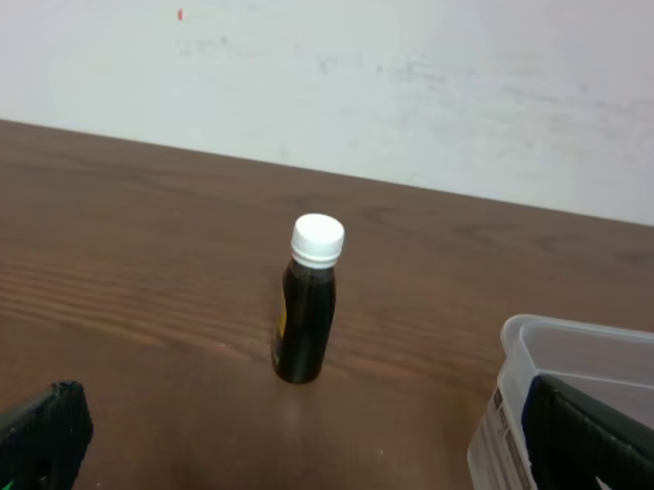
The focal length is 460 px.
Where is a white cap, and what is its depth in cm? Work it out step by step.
Pixel: (318, 232)
Opposite edges: (312, 268), (322, 215)
Size in the image = √((322 − 312)² + (268 − 215)²) = 54 px
Real size ≈ 3.2 cm
Depth = focal length × real size ÷ size in the image = 460 × 3.2 ÷ 54 = 27.3 cm
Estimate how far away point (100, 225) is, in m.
0.445
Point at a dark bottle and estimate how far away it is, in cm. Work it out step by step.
Pixel: (310, 283)
Opposite edges: (283, 294), (333, 302)
Size in the image = √((333 − 283)² + (302 − 294)²) = 51 px
Real size ≈ 3.1 cm
Depth = focal length × real size ÷ size in the image = 460 × 3.1 ÷ 51 = 28.0 cm
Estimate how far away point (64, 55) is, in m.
0.579
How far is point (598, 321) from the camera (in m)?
0.415
